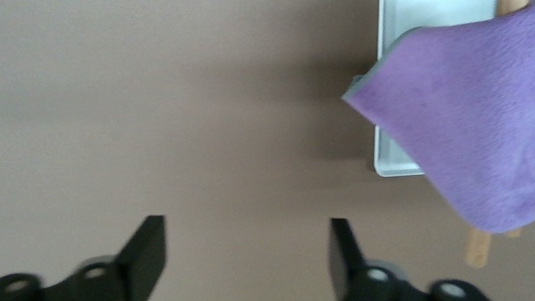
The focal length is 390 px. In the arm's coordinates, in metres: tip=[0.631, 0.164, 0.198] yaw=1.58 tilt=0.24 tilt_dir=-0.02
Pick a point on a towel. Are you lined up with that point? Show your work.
Towel: pixel (476, 128)
Spot straight below the gripper: (261, 99)
Error right in the picture ≈ 0.128 m
Error up in the picture ≈ 0.023 m (as if seen from straight overhead; perspective puts the point's pixel below the landing spot)
Picture right, in the arm's axes = (cos(yaw), sin(yaw)) = (cos(1.58), sin(1.58)) = (-0.009, 1.000)
Picture up, in the arm's axes = (-sin(yaw), cos(yaw)) = (-1.000, -0.009)
Move = error right · picture right + error up · picture up = 0.128 · (-0.009, 1.000) + 0.023 · (-1.000, -0.009) = (-0.024, 0.128) m
Target = tip + move = (0.631, 0.164) + (-0.024, 0.128) = (0.607, 0.292) m
Distance to move = √((-0.024)² + 0.128²) = 0.130 m
Lined up (within 0.02 m)? 0.130 ≥ 0.02, so no
